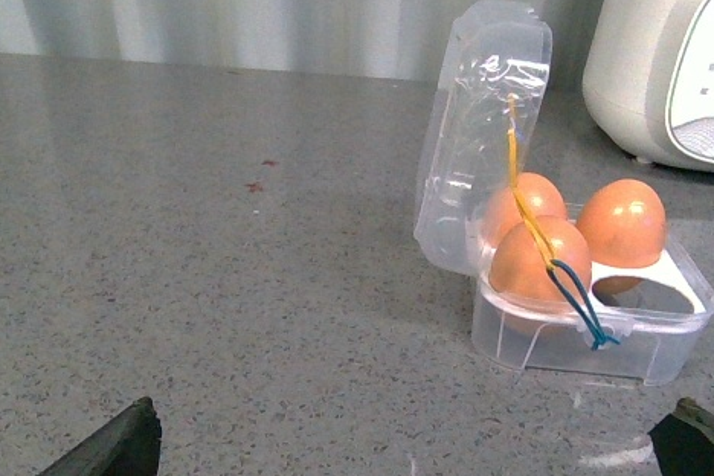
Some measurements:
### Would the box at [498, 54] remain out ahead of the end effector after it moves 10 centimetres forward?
yes

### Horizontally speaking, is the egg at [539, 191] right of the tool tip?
yes

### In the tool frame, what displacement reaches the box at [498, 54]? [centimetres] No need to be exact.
right by 4 centimetres, up by 3 centimetres, forward by 16 centimetres

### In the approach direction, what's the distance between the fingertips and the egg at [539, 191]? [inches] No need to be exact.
approximately 8 inches

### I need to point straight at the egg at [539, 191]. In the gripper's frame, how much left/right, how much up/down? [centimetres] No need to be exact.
right by 8 centimetres, down by 3 centimetres

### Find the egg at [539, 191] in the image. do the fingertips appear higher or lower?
lower

